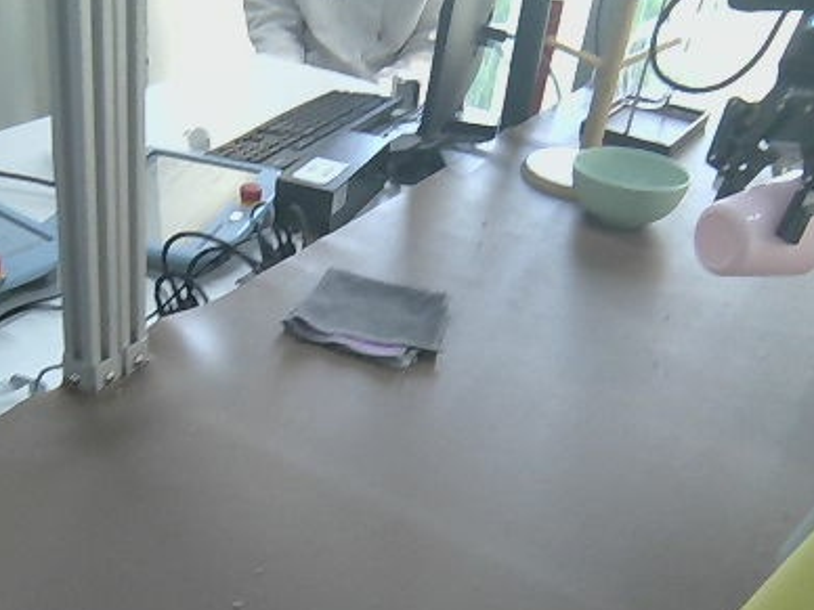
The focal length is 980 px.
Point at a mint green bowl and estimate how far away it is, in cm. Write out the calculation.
Pixel: (626, 187)
Endpoints: (575, 188), (687, 188)
Span in pixels = 687 − 575 = 112 px
Real span ≈ 11.2 cm
Distance = focal length × real span ÷ span in pixels = 980 × 11.2 ÷ 112 = 98.0 cm
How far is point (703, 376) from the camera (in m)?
0.803
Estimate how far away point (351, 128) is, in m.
1.318
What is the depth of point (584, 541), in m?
0.630
